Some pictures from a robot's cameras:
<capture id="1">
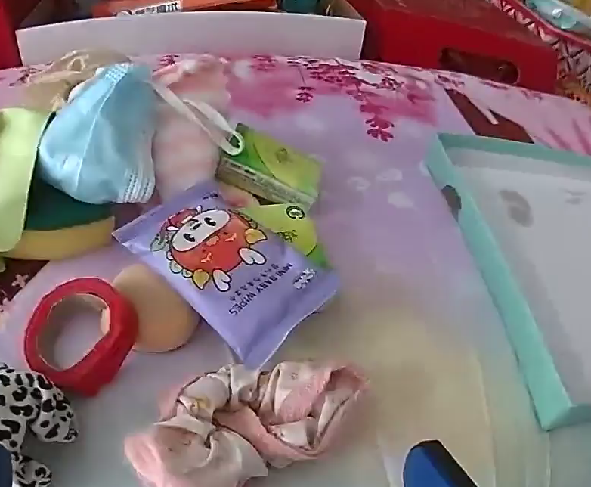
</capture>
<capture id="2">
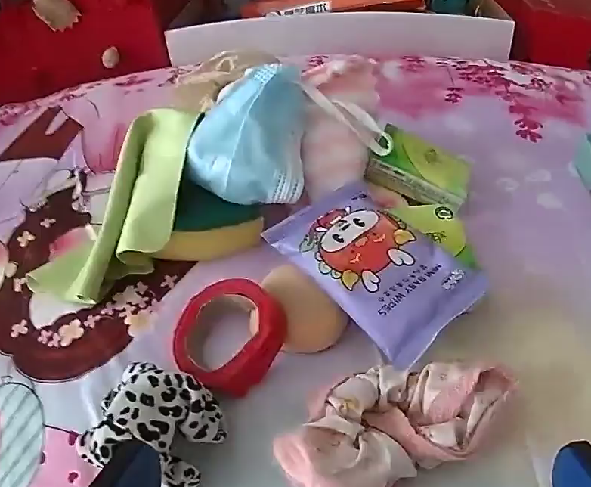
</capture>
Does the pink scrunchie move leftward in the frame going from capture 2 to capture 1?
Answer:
yes
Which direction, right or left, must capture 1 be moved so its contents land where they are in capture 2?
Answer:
right
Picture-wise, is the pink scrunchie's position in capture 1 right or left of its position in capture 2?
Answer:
left
